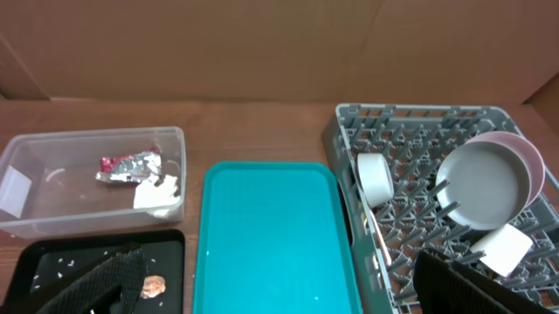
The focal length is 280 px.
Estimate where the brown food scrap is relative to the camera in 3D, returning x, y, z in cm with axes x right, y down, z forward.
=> [-22.3, 22.0, 49.7]
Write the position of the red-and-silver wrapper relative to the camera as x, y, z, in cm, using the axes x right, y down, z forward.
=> [-31.2, 2.3, 59.2]
